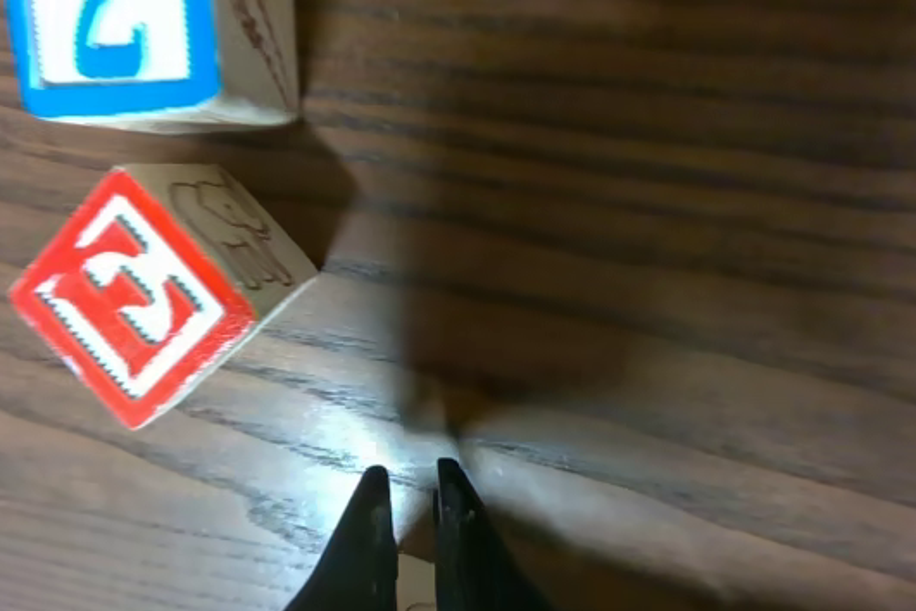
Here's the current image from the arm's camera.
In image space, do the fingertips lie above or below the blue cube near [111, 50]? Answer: In the photo, the fingertips are below the blue cube near [111, 50].
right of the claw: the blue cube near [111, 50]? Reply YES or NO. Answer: NO
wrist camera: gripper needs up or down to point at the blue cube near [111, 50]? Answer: Up from the camera's view.
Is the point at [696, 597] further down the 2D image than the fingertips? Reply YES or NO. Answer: YES.
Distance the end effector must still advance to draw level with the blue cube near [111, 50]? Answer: Roughly 0.9 cm.
